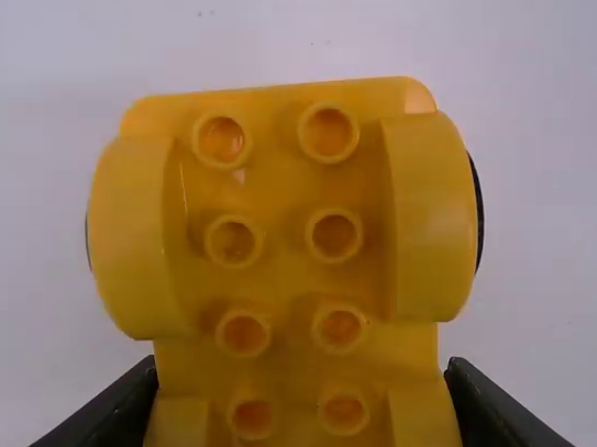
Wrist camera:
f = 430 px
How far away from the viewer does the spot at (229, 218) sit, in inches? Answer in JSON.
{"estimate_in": 2.8}
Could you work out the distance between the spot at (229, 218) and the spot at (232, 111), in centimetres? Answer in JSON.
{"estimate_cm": 1.7}
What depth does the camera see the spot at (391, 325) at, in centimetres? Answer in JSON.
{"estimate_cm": 7.6}
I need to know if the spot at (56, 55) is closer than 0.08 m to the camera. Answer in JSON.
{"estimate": false}
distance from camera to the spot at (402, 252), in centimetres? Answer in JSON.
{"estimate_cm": 6.5}
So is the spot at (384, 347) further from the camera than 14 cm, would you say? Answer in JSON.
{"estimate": false}
